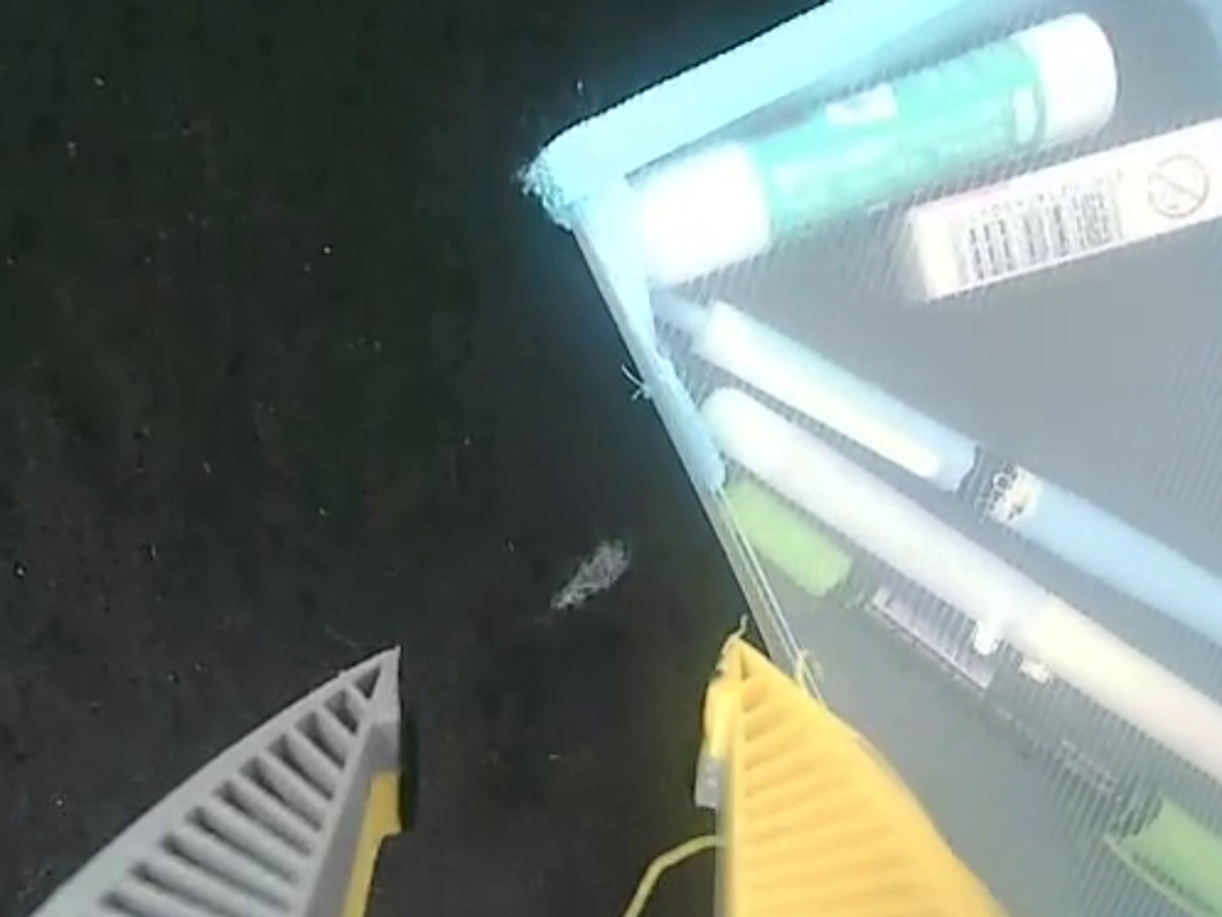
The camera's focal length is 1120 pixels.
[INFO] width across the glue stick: 1.8 cm.
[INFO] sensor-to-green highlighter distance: 20.3 cm.
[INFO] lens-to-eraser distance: 19.2 cm.
